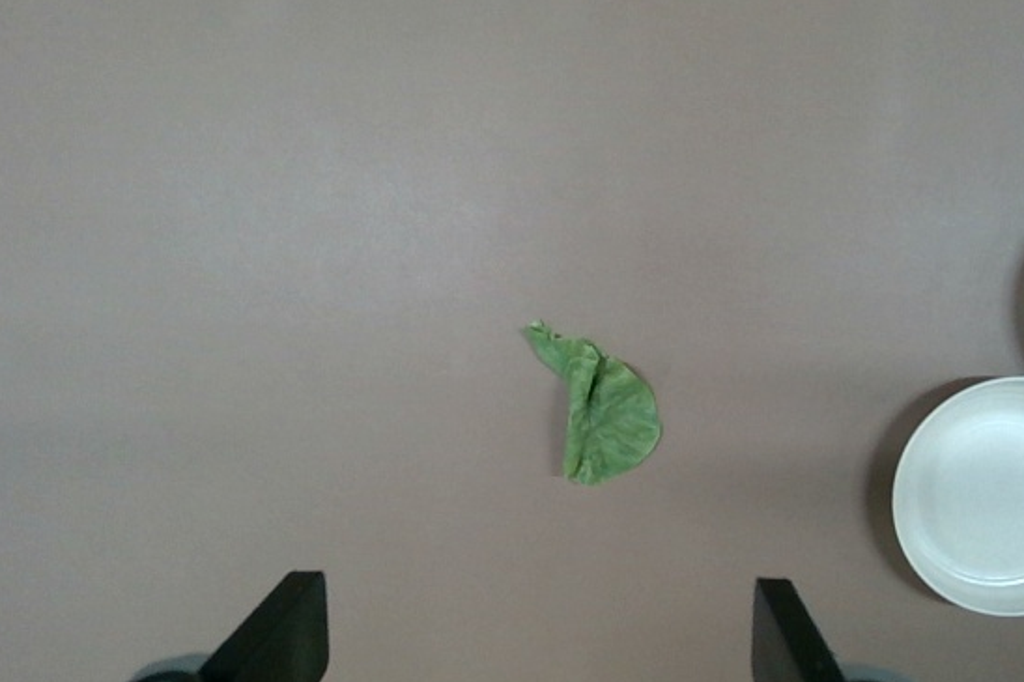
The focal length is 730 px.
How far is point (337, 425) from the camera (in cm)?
62.2
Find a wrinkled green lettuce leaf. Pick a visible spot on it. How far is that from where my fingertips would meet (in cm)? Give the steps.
Where the fingertips would meet: at (541, 614), depth ≈ 16.4 cm
Wrinkled green lettuce leaf: at (611, 434), depth ≈ 61.0 cm
Ahead = object depth - fingertip depth = 61.0 - 16.4 = 44.6 cm
Right of the fingertips ≈ 3.1 cm
Down from the fingertips ≈ 1.7 cm
Distance = √(ahead² + right² + down²) = √(44.6² + 3.1² + 1.7²) = 44.7 cm
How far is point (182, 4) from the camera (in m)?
0.60
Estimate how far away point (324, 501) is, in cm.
62.8
